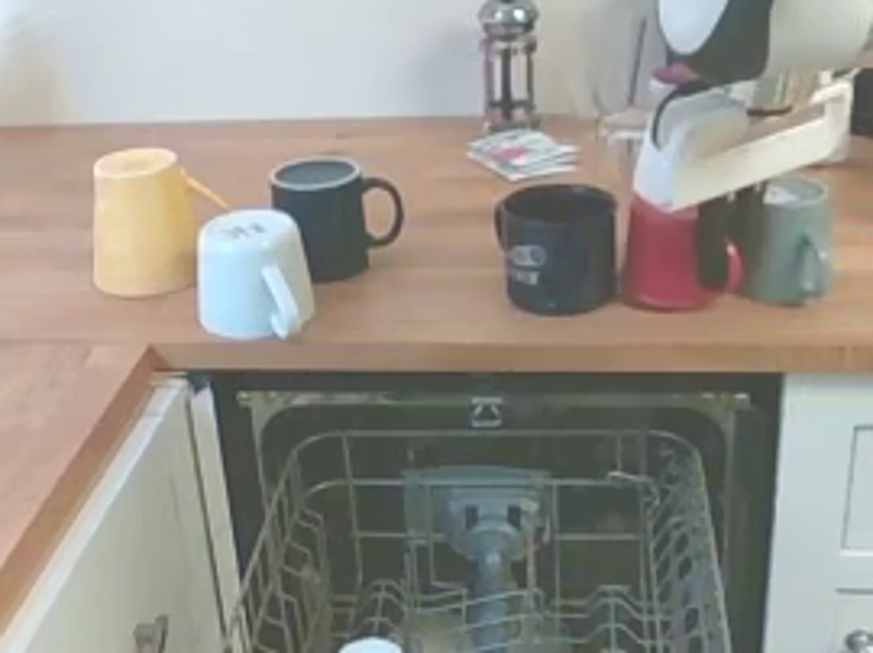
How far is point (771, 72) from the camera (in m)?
0.809
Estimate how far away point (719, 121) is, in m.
0.926
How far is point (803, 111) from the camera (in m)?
0.985
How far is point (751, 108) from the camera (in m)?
0.940
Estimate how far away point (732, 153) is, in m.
0.953
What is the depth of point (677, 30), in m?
0.805
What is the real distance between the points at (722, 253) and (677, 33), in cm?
26.5
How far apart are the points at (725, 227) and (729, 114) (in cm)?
10.9
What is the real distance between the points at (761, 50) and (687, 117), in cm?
13.3
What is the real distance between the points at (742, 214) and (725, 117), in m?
0.110
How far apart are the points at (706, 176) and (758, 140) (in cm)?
5.5
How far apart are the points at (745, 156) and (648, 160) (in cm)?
8.4
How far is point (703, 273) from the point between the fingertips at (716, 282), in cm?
1.5
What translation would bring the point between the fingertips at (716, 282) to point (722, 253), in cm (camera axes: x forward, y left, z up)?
-3.4, 0.4, 2.3
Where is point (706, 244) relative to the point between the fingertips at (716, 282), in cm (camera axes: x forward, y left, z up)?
-2.4, 1.4, 3.1
